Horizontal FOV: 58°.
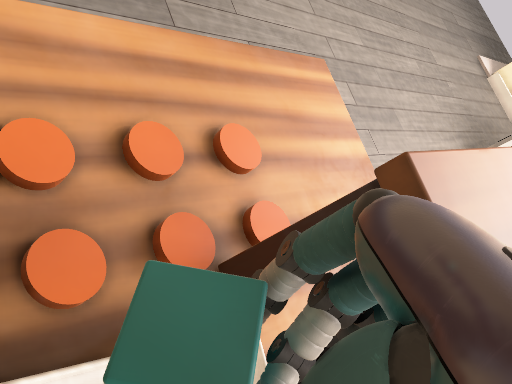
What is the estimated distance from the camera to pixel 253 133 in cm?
41.2

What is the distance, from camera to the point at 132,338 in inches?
5.93

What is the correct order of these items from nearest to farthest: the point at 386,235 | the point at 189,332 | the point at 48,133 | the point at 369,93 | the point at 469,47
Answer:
the point at 386,235
the point at 189,332
the point at 48,133
the point at 369,93
the point at 469,47

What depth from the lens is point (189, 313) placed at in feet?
0.520

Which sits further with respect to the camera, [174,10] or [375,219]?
[174,10]

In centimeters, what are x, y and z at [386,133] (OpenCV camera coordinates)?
(67.7, -30.4, 241.8)

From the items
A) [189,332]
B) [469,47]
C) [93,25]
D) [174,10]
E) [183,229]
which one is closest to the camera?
[189,332]

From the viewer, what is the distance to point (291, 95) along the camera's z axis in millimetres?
476

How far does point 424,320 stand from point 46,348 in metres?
0.207

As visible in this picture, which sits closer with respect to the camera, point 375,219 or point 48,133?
point 375,219

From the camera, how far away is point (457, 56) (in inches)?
149.86

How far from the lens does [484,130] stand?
3446 millimetres

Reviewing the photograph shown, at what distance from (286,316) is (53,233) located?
0.177 meters

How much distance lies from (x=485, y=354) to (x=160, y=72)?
13.27 inches

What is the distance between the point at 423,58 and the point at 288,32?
4.836 feet

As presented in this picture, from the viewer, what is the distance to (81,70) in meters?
0.322

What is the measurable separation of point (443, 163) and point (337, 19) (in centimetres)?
261.1

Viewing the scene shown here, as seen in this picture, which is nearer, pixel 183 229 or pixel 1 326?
pixel 1 326

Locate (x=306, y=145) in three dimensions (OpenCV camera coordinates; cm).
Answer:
(4.9, -4.5, 45.5)

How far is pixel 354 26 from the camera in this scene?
2739mm

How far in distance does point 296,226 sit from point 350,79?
2.280 meters

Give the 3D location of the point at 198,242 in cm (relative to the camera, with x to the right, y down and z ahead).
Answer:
(-3.8, 3.4, 31.1)

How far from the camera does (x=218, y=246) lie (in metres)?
0.333
